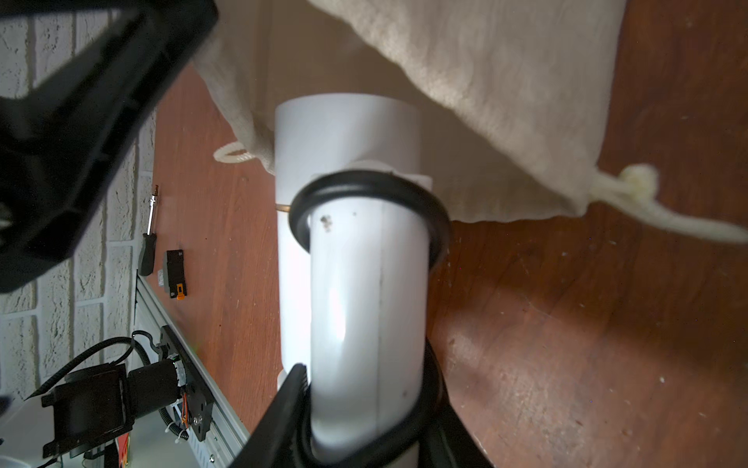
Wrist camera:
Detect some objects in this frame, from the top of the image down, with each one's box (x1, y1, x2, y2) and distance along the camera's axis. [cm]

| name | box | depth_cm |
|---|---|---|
| black screwdriver | [138, 185, 158, 277] | 49.8 |
| small black plastic part | [163, 250, 187, 299] | 40.9 |

